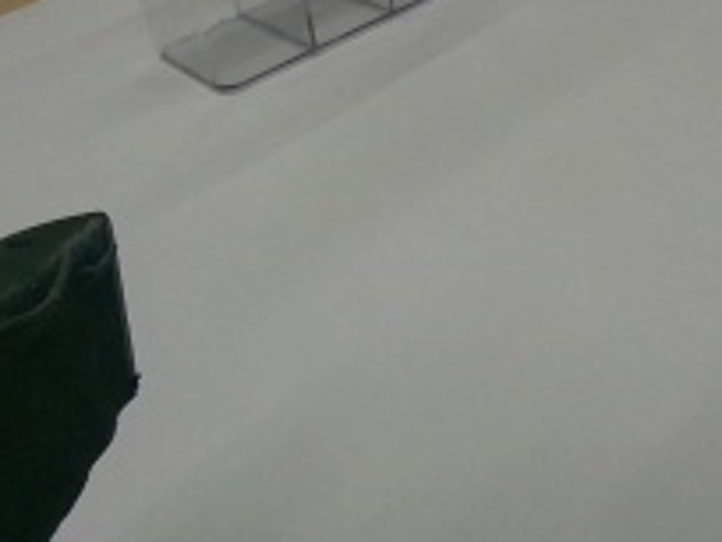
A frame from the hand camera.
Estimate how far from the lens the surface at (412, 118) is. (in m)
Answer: around 0.266m
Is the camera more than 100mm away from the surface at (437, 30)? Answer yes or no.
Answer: yes
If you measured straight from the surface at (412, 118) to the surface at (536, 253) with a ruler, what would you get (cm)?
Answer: around 8.4cm
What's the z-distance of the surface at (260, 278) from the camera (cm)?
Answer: around 21.3cm
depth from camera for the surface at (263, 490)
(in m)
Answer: around 0.161m
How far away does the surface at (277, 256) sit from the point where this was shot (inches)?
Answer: around 8.6in
